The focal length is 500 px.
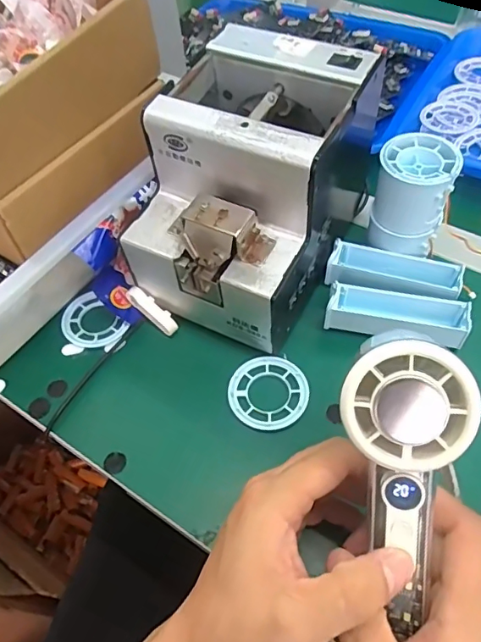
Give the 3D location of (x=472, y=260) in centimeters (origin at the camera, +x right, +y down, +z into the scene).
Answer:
(20.0, -5.2, 43.3)

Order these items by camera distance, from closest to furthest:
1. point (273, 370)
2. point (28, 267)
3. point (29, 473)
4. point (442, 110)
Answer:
point (28, 267) < point (273, 370) < point (442, 110) < point (29, 473)

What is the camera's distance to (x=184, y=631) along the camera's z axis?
0.248 m

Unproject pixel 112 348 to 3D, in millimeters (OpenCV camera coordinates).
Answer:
(-101, 22, 397)

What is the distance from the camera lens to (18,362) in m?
0.396

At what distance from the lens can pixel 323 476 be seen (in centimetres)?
25.8

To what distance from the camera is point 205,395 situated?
1.391 ft

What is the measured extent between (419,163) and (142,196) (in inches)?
8.10

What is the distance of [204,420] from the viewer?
421mm

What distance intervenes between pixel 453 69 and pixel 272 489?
21.49 inches

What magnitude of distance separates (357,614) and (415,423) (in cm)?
8.4

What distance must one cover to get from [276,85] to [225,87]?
0.045 meters

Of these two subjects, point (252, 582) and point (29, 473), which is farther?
point (29, 473)

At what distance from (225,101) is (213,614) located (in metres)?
0.348

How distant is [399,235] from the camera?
390 mm

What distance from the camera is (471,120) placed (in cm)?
51.9

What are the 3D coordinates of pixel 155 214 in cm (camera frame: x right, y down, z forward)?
(-6.2, -7.8, 36.9)

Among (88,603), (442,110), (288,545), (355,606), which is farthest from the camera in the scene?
(442,110)

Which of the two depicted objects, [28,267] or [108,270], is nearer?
[28,267]

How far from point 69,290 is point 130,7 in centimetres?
21.5

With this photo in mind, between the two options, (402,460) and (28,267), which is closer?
(402,460)

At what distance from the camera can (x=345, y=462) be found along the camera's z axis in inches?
10.44

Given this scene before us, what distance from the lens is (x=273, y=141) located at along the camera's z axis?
0.308 meters
